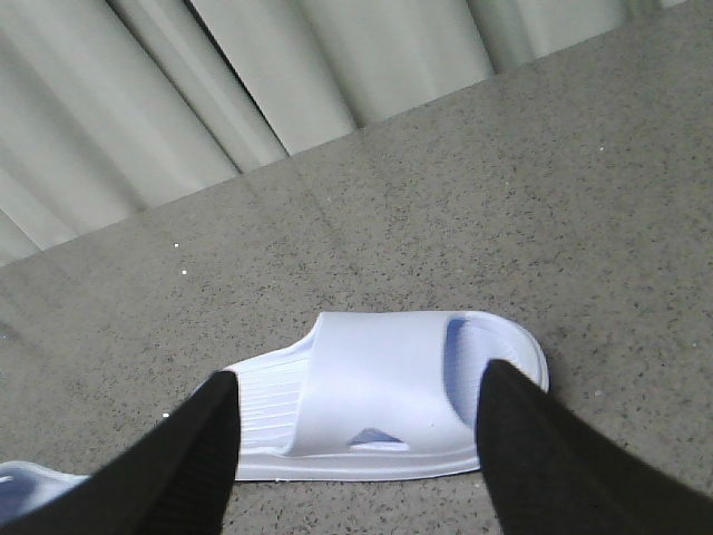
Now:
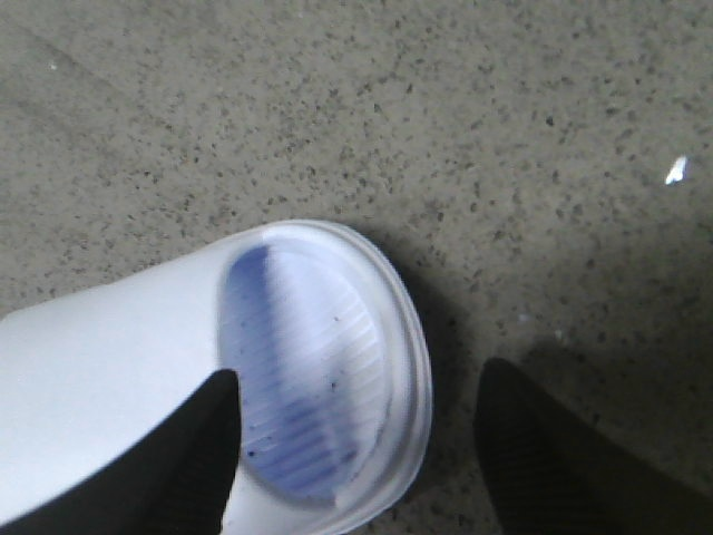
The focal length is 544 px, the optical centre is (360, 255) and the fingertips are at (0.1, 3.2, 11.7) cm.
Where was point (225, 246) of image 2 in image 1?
[445, 313]
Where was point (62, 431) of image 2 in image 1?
[360, 359]
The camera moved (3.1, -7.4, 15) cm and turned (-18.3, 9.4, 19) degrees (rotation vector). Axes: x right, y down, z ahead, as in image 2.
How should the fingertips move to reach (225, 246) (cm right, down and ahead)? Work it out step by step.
In image 1: (445, 313)
Lens distortion: small
Without the rotation = (445, 313) rotated by (18.3, -9.4, -19) degrees = (342, 124)
Shift in y = 124 - 246 = -122 px
Pixels from centre = 124 - 255 = -131 px
Depth = (focal length * move down - pixels from centre * move ahead) / shift = (544 * (-7.4) - (-131) * 15) / (-122) = (-4025.6 - (-1965)) / (-122) = -2060.6 / (-122) = 16.9 cm
Right of the camera = (x - centre x) * depth / focal length = (225 - 360) * 16.9 / 544 = -4.2 cm
Down from the camera = (y - centre y) * depth / focal length = (246 - 255) * 16.9 / 544 = -0.3 cm
Offset = (right, down, depth) - fingertips = (-4.2, -0.3, 16.9) - (0.1, 3.2, 11.7) = (-4.3, -3.5, 5.2) cm
Between the fingers? no
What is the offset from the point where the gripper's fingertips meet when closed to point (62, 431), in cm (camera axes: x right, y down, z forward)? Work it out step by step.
In image 1: (360, 359)
Lens distortion: small
Without the rotation = (360, 359) rotated by (18.3, -9.4, -19) degrees = (277, 196)
Shift in y = 196 - 431 = -235 px
Pixels from centre = 196 - 255 = -59 px
Depth = (focal length * move down - pixels from centre * move ahead) / shift = (544 * (-7.4) - (-59) * 15) / (-235) = (-4025.6 - (-885)) / (-235) = -3140.6 / (-235) = 13.4 cm
Right of the camera = (x - centre x) * depth / focal length = (62 - 360) * 13.4 / 544 = -7.3 cm
Down from the camera = (y - centre y) * depth / focal length = (431 - 255) * 13.4 / 544 = 4.3 cm
Offset = (right, down, depth) - fingertips = (-7.3, 4.3, 13.4) - (0.1, 3.2, 11.7) = (-7.4, 1.1, 1.7) cm
Between the fingers? no
